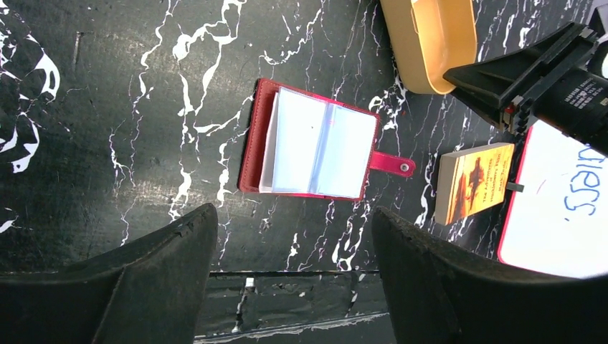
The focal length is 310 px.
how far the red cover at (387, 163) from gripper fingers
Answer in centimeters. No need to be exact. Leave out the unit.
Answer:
25
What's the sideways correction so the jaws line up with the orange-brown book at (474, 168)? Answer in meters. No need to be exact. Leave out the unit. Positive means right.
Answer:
+0.27
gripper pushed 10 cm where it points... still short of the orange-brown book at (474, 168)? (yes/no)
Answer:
Yes.
